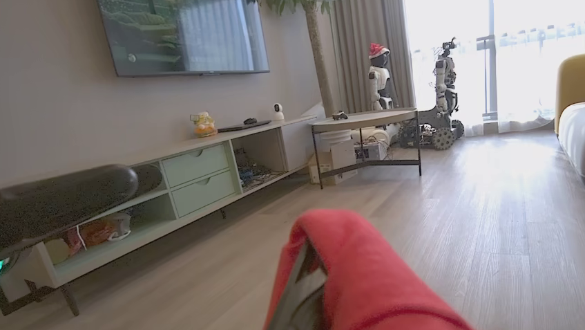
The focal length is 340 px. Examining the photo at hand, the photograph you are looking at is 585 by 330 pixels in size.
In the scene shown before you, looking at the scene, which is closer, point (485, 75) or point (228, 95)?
point (228, 95)

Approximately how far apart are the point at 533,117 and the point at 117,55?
134.67 inches

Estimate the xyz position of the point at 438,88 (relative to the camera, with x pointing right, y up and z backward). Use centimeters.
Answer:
(135.2, 70.7, -308.4)

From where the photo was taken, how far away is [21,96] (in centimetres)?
155.2

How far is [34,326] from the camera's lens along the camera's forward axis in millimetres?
1336

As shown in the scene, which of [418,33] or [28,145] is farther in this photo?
[418,33]

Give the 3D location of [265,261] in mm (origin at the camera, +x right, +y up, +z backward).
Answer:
(-112, -414, -1480)

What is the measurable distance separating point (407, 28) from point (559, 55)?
57.74 inches

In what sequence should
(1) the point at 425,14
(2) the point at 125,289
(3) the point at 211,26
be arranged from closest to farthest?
(2) the point at 125,289 < (3) the point at 211,26 < (1) the point at 425,14

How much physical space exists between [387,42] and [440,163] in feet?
5.589

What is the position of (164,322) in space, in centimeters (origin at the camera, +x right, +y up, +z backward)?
(-42.5, -52.6, -118.4)

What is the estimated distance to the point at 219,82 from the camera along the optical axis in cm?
242.2

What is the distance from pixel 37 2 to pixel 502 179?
249.8 centimetres

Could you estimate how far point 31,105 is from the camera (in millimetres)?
1580

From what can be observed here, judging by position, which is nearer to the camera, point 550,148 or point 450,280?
point 450,280

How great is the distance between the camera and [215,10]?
2.370 metres

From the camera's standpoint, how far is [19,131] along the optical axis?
1.545 meters

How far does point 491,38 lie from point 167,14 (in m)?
2.985

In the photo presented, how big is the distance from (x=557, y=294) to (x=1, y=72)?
2151 mm

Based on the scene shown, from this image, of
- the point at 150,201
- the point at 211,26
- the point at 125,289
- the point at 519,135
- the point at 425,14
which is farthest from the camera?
the point at 425,14

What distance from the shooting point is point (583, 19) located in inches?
111.83

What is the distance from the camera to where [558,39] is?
2.975 m

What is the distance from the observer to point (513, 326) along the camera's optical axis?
0.805m
